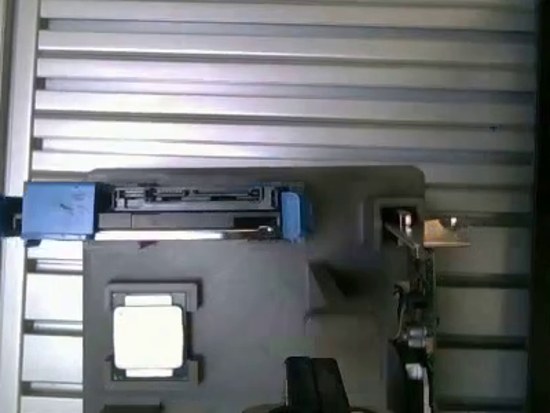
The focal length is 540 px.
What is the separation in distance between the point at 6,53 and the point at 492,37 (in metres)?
0.33

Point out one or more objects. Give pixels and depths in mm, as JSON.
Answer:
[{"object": "grey holder", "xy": [242, 296], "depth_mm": 346}]

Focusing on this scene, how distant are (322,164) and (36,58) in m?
0.20

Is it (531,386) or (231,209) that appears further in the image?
(531,386)

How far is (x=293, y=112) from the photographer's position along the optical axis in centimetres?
35.2

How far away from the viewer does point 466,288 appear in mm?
354

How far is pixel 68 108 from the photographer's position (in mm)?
354

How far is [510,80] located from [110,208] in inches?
10.86

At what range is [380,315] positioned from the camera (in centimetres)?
34.7

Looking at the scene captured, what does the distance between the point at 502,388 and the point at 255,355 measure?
0.523 ft

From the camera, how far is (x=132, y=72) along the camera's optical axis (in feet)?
1.16

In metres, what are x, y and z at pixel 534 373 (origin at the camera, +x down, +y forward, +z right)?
(0.102, 0.340, 0.159)

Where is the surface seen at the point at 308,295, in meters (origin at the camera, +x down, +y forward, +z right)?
(0.054, 0.338, 0.021)

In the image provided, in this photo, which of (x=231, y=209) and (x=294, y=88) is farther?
(x=294, y=88)

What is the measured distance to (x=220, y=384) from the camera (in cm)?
34.7

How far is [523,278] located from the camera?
1.158 ft

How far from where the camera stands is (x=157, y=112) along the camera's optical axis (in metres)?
0.35

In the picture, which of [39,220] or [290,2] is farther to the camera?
[290,2]
